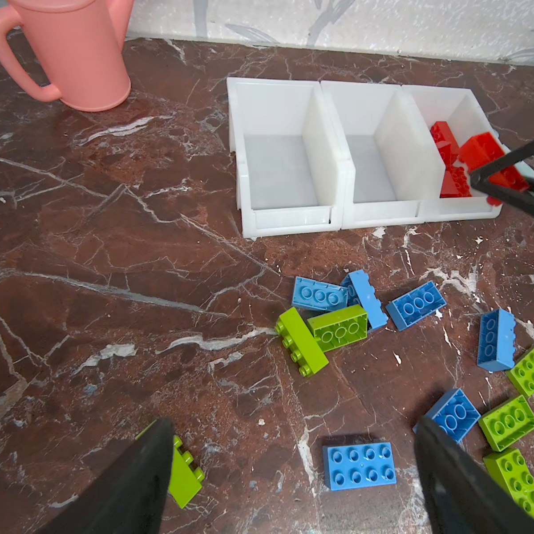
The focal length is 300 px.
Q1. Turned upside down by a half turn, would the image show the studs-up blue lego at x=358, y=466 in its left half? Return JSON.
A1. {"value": "yes"}

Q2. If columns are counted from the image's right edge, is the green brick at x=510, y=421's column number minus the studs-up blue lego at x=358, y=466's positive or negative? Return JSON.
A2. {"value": "negative"}

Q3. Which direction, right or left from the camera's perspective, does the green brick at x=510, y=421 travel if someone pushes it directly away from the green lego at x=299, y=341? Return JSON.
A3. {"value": "right"}

